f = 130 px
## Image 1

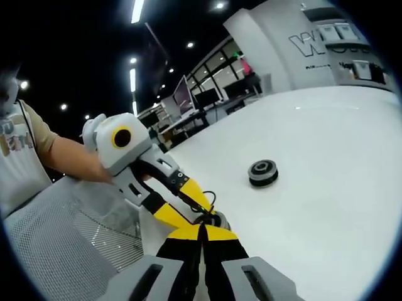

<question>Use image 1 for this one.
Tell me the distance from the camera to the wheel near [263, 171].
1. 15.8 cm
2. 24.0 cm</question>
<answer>1</answer>
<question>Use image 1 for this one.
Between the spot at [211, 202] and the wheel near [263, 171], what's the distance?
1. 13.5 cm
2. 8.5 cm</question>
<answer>2</answer>
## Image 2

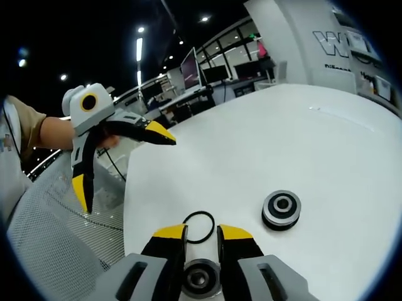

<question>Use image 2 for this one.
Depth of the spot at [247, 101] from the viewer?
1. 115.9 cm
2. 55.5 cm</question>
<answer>2</answer>
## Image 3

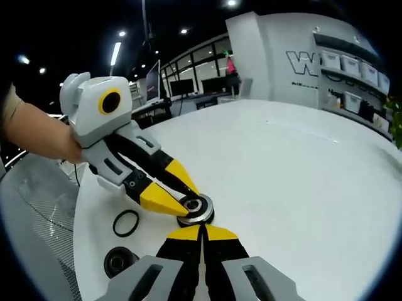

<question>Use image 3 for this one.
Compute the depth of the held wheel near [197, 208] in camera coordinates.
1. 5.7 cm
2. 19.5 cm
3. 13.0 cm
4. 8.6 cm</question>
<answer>3</answer>
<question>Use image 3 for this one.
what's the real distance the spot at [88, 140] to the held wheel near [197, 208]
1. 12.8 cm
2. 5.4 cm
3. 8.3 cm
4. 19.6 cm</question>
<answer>1</answer>
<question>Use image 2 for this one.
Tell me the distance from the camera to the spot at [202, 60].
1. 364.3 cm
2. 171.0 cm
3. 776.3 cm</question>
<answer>1</answer>
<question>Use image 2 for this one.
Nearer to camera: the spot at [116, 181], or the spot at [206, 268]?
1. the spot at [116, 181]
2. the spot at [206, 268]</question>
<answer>2</answer>
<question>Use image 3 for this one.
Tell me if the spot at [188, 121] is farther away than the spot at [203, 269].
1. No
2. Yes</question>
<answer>2</answer>
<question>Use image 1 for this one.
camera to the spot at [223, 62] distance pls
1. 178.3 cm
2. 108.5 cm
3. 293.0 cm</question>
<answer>3</answer>
